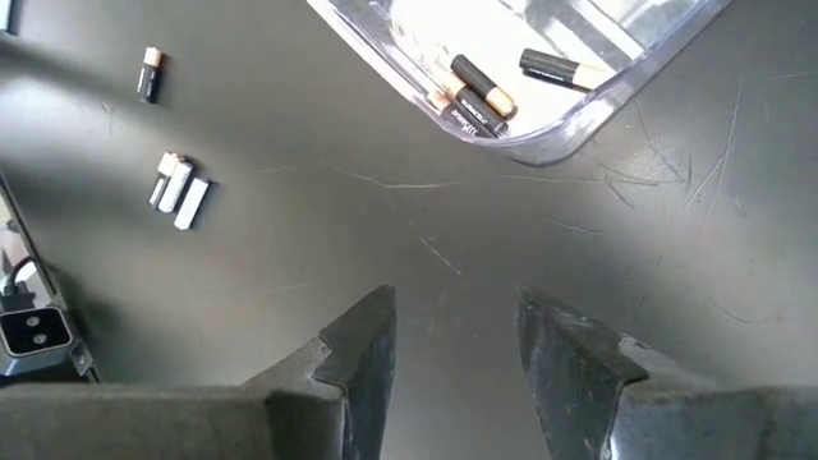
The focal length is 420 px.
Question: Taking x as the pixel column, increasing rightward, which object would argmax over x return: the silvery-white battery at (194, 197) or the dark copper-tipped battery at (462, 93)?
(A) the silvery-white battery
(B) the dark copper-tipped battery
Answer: B

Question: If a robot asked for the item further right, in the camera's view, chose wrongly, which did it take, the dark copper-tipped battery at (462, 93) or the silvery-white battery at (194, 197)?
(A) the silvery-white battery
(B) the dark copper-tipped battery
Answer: A

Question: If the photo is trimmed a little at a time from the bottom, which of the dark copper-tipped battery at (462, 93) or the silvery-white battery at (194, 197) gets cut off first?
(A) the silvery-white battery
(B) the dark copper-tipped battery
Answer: A

